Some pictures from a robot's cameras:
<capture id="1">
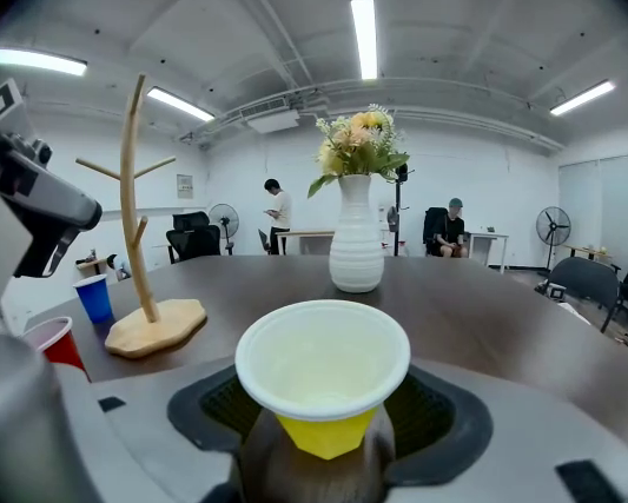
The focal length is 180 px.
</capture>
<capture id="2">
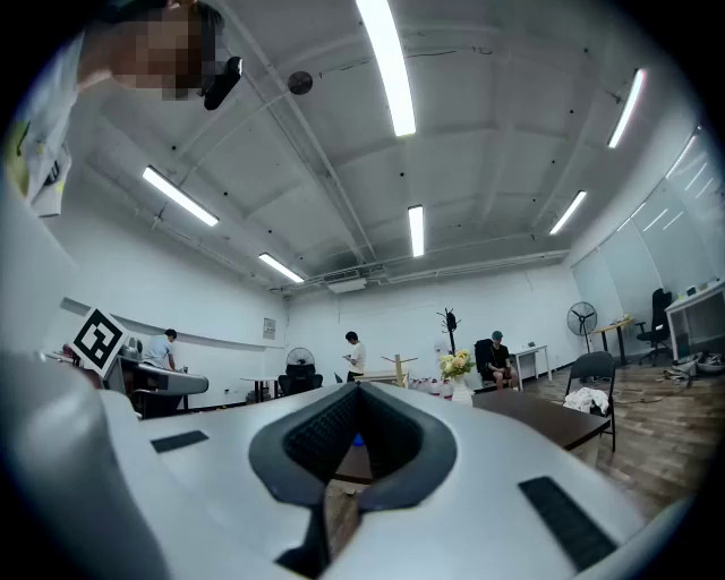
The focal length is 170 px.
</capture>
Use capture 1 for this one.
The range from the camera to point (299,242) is 11.9 ft.
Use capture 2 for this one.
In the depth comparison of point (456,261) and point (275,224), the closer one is point (275,224).
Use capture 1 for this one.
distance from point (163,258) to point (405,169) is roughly 14.7 ft
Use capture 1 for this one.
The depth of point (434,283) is 1.0 ft.
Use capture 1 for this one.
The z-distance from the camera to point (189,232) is 4.7 ft.
